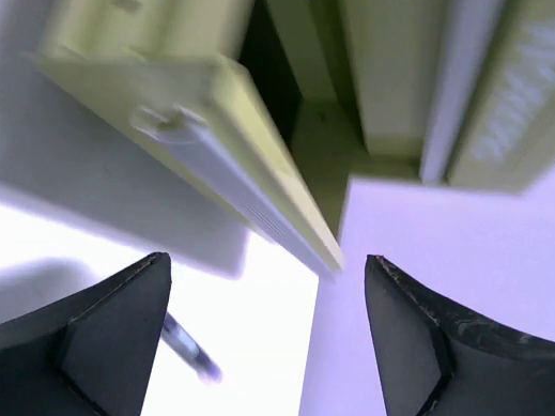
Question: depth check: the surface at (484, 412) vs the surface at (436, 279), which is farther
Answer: The surface at (436, 279).

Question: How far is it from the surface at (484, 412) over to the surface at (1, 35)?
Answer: About 0.157 m.

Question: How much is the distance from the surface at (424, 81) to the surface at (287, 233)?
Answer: About 0.103 m.

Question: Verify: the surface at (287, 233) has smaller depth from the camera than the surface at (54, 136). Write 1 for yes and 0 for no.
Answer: 0

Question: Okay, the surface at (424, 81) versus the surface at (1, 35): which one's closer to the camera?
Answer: The surface at (1, 35).

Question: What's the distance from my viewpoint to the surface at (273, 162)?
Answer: About 0.128 m.

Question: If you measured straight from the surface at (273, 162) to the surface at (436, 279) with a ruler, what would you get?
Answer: About 0.599 m.

